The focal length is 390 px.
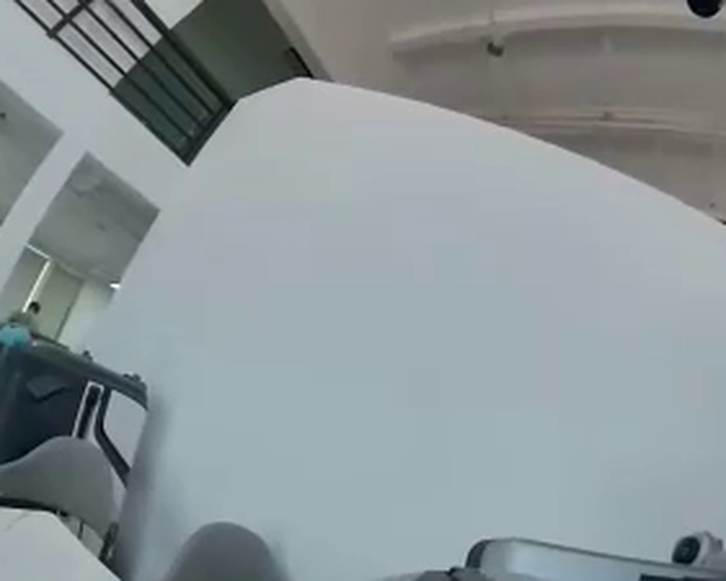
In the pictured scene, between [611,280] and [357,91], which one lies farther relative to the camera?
[357,91]

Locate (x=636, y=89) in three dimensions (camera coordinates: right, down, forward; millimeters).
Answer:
(3109, -2604, 3870)

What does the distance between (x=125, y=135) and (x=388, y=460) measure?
10.542ft

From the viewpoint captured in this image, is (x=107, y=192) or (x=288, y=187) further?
(x=107, y=192)

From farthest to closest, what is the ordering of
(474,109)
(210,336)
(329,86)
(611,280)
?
(474,109)
(329,86)
(210,336)
(611,280)

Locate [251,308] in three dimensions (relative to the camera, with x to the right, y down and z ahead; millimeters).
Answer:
(-533, 78, 1896)

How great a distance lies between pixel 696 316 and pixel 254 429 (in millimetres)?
1627

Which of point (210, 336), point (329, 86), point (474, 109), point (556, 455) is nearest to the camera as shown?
point (556, 455)

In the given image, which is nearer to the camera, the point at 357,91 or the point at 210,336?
the point at 210,336

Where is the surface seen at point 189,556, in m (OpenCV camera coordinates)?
(-0.520, 0.712, 0.919)

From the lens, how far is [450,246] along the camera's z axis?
4.909 feet

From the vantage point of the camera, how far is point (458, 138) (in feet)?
6.05

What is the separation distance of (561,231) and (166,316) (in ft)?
7.07

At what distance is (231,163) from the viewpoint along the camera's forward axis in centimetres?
297.2

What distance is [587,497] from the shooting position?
81.5 cm

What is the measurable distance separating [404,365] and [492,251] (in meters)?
0.53

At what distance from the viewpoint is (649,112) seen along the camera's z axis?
3973 mm

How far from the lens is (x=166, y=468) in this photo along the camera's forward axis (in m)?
1.65

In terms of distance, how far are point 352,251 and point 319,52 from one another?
3.69 m

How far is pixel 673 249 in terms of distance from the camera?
3.455 ft

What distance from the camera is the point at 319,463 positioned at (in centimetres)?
127.2

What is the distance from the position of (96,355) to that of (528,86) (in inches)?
213.30

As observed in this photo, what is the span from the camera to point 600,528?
0.76m
